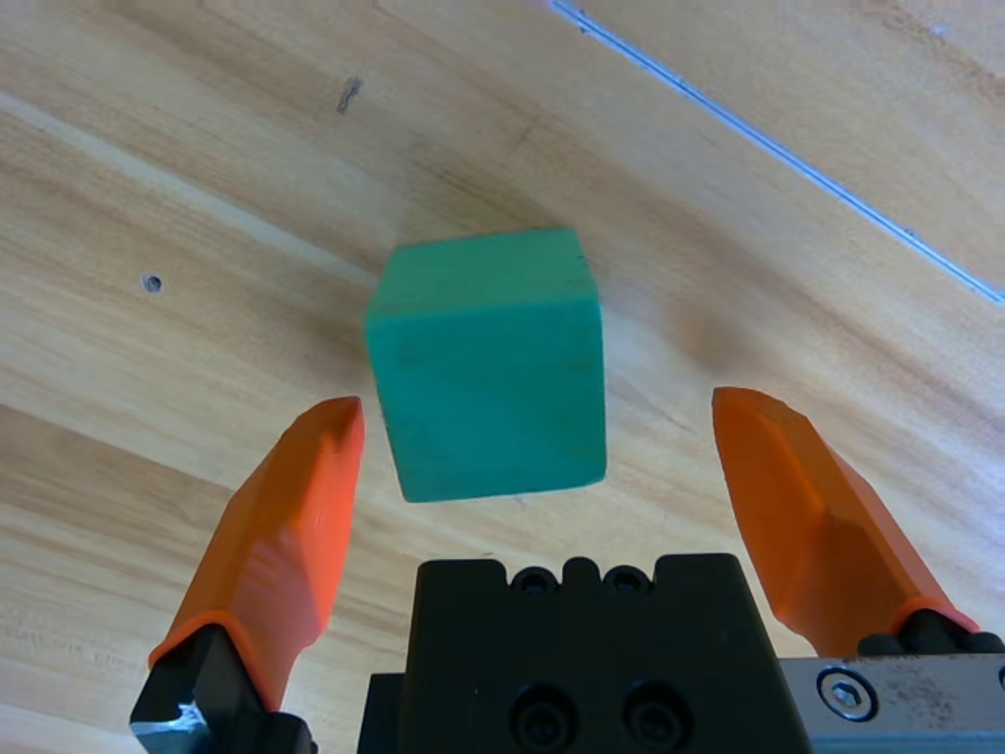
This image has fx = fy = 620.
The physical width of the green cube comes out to 1.6 in.
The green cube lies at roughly 4.2 in from the camera.
